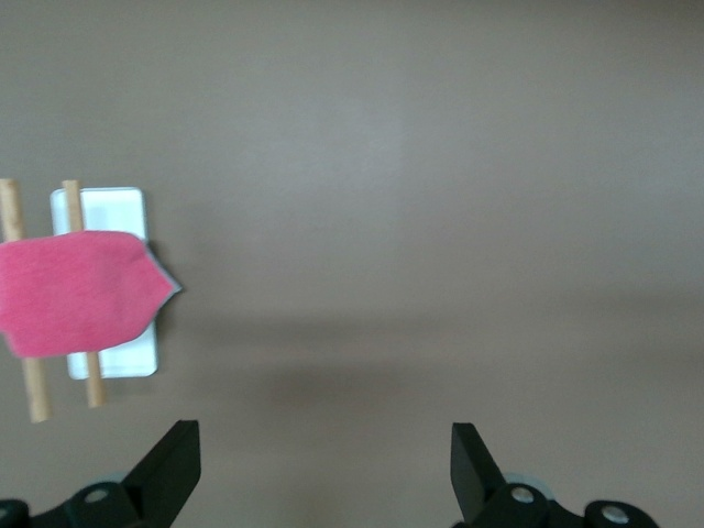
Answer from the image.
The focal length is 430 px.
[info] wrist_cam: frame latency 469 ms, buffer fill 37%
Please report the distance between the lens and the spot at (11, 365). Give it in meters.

0.551

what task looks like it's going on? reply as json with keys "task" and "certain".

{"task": "possibly handling the pink cloth lying over the wooden sticks", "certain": false}

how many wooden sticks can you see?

there are two wooden sticks.

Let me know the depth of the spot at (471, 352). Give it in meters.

0.583

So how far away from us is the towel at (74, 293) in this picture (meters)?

0.437

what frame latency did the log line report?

469 ms

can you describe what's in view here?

a plain greyish surface fills most of the view. on the left, a pink fuzzy cloth lies across two wooden sticks, with a pale rectangular object with rounded corners underneath. two black gripper fingers poke in from the bottom edge.

